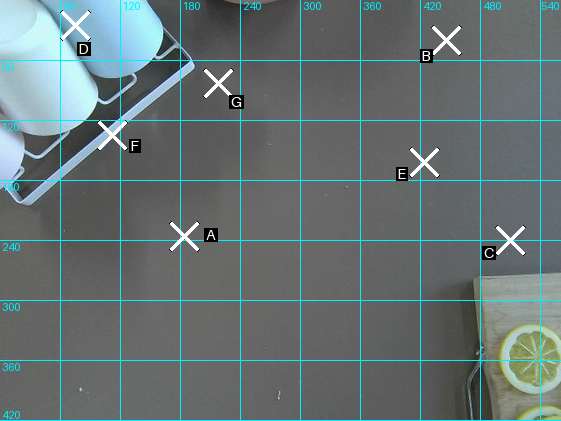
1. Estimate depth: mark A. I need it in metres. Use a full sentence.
The photo places mark A at a depth of 0.401 m.
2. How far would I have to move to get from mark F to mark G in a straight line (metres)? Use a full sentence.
The distance of mark F from mark G is about 0.122 m.
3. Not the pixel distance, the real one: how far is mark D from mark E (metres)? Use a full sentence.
Mark D and mark E are 0.324 m apart.
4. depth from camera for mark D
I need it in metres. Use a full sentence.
Mark D lies at roughly 0.298 m from the camera.
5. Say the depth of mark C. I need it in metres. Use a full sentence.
Mark C has a depth from the camera of 0.390 m.
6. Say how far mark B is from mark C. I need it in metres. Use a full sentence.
As the crow flies, mark B to mark C is 0.215 m.
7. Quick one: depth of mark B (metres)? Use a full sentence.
Mark B is at a depth of 0.426 m.
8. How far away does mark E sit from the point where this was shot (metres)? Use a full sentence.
From where the picture was taken, mark E is about 0.405 m away.
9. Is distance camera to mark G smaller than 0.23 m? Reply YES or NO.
NO
